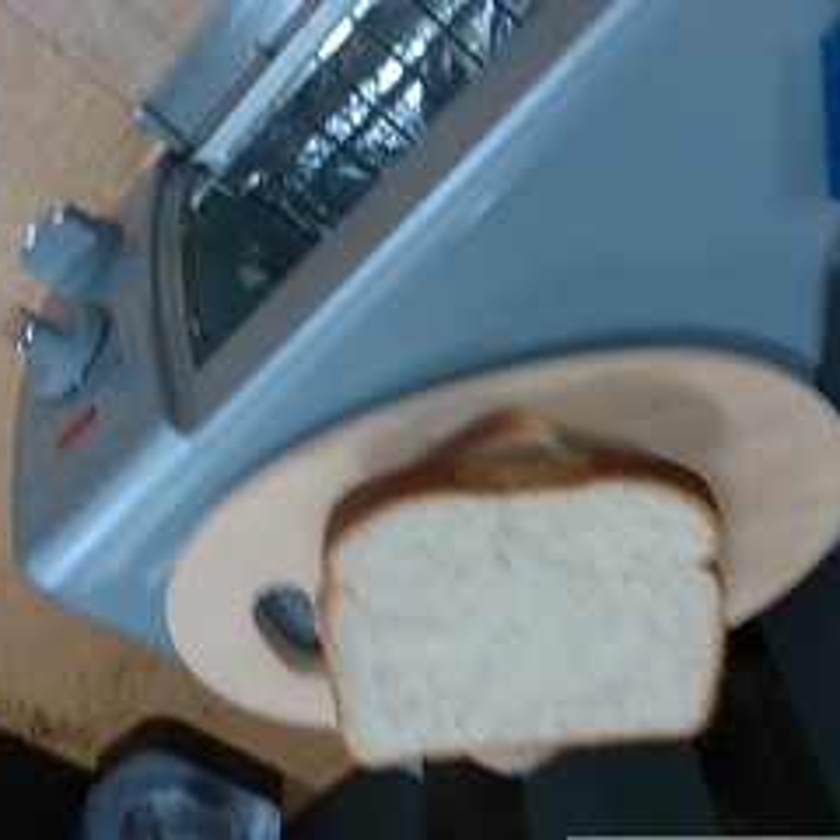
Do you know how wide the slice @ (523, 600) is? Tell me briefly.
To grasp the slice @ (523, 600), the gripper must open about 10 cm.

